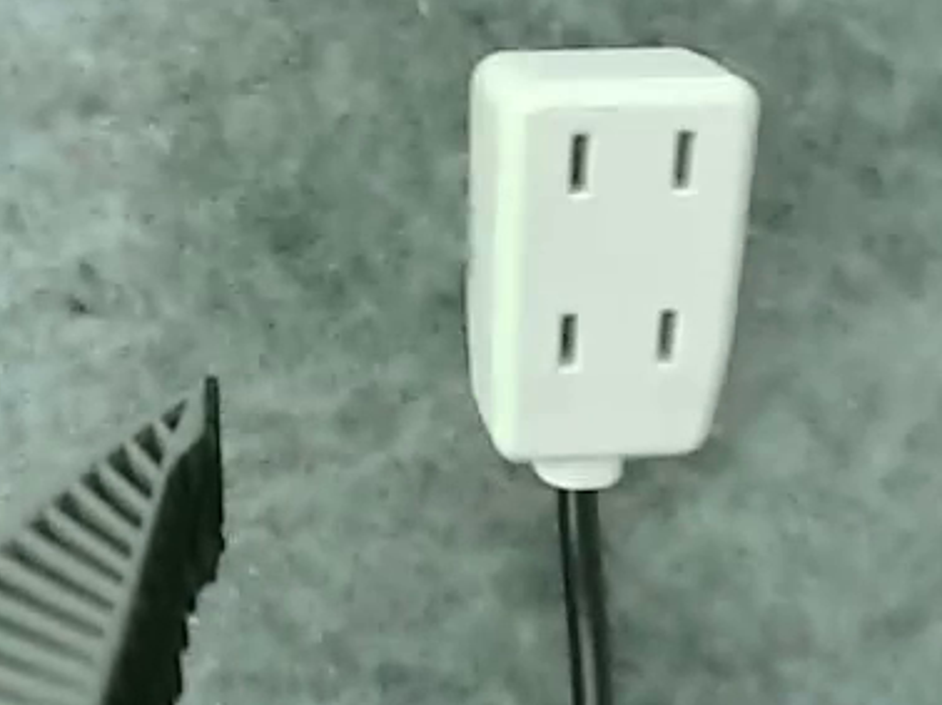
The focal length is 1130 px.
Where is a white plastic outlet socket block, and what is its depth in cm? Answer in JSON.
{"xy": [614, 153], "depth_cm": 11.7}
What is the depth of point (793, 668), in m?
0.153
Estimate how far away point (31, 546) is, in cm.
9.3
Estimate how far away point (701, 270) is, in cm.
12.1
